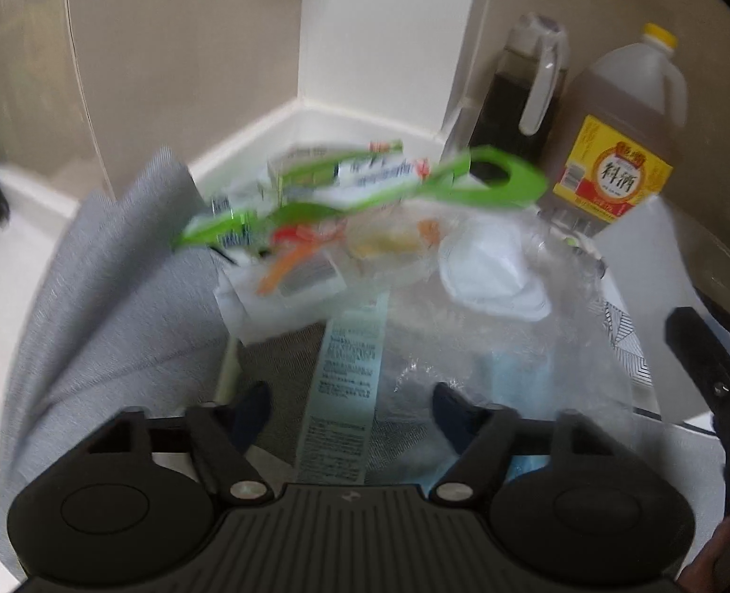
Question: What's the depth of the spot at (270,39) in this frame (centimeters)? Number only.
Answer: 22.8

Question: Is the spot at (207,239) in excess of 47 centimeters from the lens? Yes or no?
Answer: No

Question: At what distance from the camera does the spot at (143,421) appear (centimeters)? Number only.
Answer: 8.0

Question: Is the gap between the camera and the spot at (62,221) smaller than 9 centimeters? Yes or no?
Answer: No

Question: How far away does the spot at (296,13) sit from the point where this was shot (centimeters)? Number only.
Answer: 23.5

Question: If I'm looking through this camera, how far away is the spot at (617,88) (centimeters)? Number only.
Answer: 21.9

